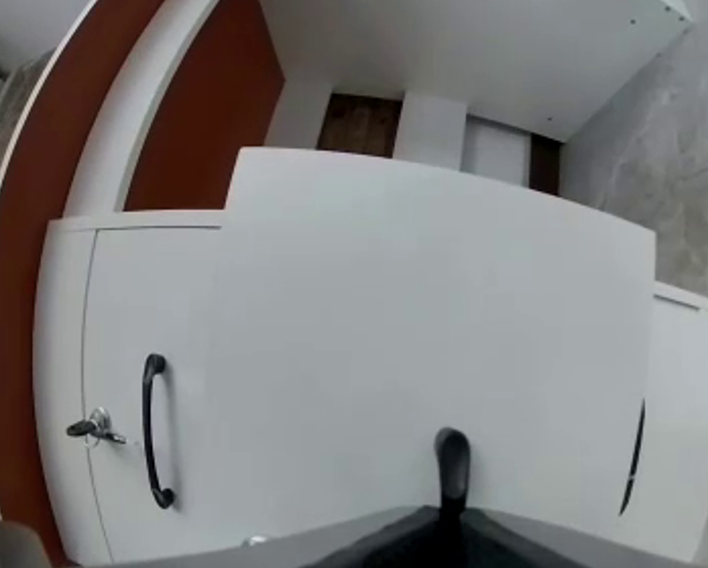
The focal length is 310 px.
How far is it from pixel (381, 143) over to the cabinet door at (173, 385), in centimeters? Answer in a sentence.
The actual distance between pixel (381, 143) and the cabinet door at (173, 385) is close to 80.9 centimeters.
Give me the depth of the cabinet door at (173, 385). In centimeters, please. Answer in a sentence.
The cabinet door at (173, 385) lies at roughly 22.0 centimeters from the camera.
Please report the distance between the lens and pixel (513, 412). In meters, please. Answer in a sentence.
The distance from the camera to pixel (513, 412) is 0.095 meters.
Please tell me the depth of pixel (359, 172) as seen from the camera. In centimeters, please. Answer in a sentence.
From the lens, pixel (359, 172) is about 11.9 centimeters away.
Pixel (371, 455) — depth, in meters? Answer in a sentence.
From where the picture was taken, pixel (371, 455) is about 0.100 meters away.
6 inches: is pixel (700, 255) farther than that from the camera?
yes
